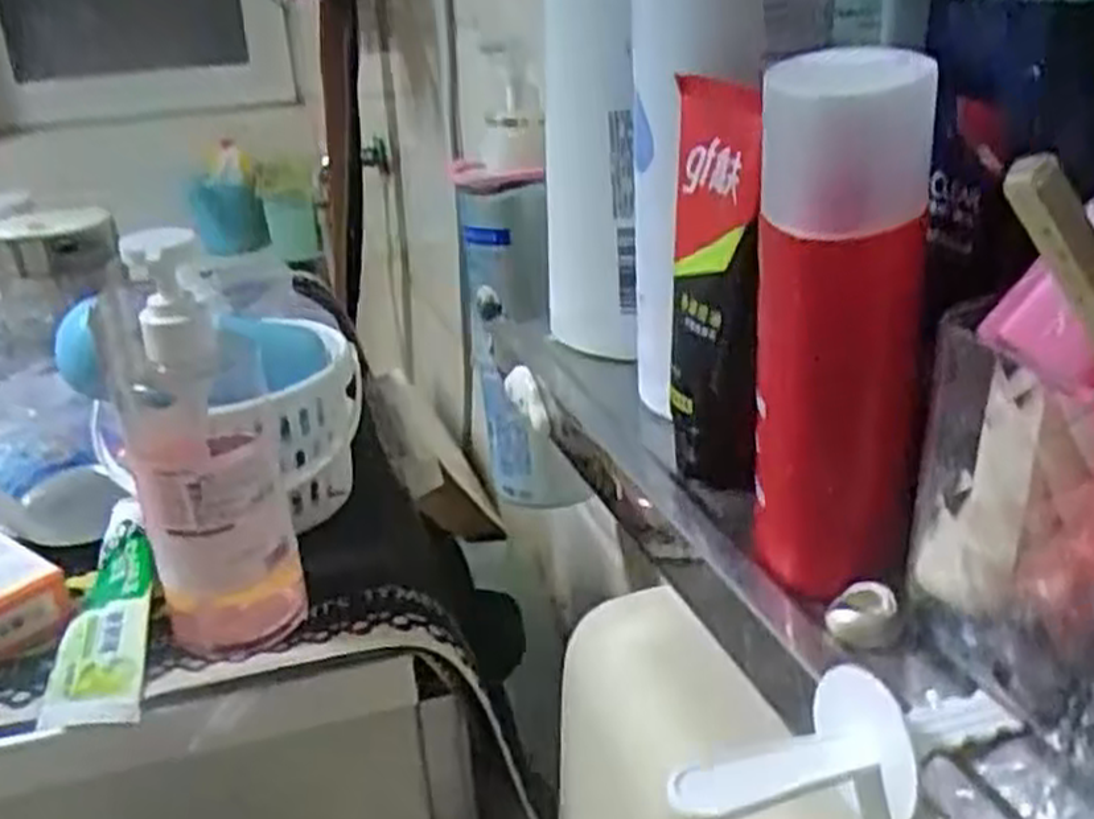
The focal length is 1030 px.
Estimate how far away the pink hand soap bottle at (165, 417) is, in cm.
47.4
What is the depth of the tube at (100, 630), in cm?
52.2
